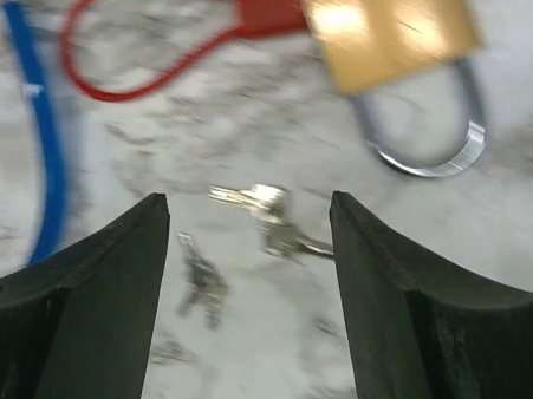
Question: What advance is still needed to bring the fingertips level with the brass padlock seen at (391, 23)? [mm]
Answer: 90 mm.

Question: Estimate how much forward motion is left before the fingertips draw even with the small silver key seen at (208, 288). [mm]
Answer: 23 mm.

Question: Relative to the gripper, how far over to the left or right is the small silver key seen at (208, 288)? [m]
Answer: Left 0.027 m.

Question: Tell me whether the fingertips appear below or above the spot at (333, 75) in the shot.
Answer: Below.

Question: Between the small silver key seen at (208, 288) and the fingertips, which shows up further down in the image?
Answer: The small silver key seen at (208, 288).

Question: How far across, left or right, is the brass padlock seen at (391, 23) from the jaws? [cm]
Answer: Right 6.1 cm.

